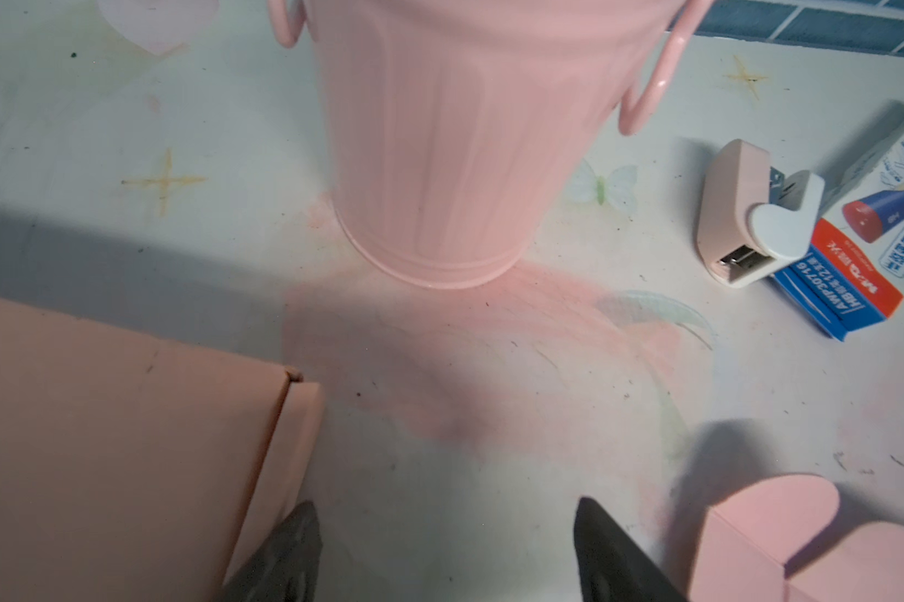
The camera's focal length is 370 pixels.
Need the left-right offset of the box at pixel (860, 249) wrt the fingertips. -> Just about 0.202m right.
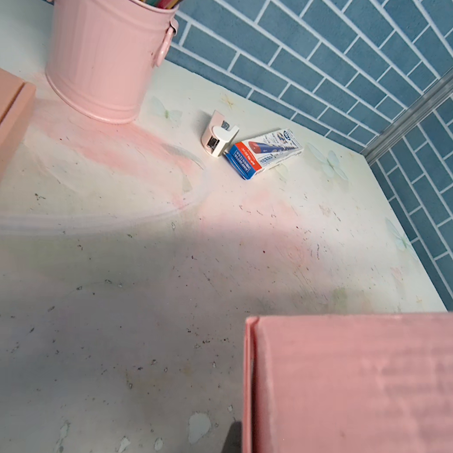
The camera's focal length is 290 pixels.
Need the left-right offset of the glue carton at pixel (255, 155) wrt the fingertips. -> Just about 0.011m right.
